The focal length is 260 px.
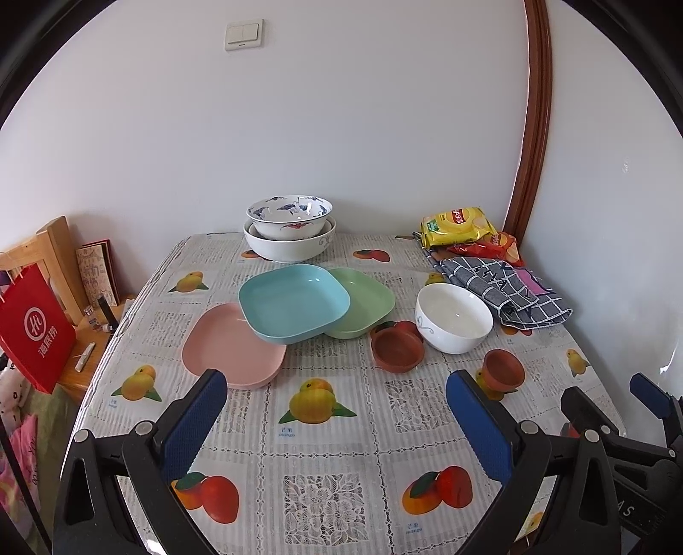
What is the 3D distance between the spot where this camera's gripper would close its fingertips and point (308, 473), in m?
0.174

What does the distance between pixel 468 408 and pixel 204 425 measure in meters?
0.101

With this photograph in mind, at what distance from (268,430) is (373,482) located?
4.98 inches

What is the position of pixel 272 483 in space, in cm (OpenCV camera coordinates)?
(-6.4, 18.6, 21.0)

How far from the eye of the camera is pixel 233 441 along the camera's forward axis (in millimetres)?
241

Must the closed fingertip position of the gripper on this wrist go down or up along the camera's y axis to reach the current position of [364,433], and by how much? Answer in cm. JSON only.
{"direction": "down", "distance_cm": 11.7}

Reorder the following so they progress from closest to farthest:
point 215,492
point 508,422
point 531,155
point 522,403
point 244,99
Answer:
1. point 508,422
2. point 215,492
3. point 522,403
4. point 244,99
5. point 531,155

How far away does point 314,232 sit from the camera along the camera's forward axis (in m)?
0.507

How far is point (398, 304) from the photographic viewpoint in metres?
0.449

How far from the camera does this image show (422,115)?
0.514 meters

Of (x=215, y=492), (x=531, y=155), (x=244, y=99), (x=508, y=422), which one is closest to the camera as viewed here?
(x=508, y=422)

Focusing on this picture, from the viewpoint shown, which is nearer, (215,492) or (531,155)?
(215,492)

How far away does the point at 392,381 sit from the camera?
325 millimetres

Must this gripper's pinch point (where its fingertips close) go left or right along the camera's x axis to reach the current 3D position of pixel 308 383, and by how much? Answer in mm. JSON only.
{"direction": "left", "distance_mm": 36}

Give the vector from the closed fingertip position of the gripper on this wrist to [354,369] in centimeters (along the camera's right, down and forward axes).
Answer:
(2.3, 6.0, 20.5)

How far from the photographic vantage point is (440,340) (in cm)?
32.6

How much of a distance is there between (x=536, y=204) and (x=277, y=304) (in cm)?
78.5

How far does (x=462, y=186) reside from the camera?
0.635 m

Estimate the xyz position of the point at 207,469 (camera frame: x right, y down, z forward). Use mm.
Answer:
(-136, 181, 207)

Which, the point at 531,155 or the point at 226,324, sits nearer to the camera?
the point at 226,324

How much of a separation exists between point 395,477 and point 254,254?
0.496m

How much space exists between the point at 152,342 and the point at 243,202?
1.355 ft

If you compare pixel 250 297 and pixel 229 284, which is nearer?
pixel 250 297

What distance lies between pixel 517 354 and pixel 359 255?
38.1 cm

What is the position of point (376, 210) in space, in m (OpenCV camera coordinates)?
(0.102, -0.227, 0.655)

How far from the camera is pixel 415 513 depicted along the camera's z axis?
187mm

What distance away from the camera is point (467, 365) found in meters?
0.347
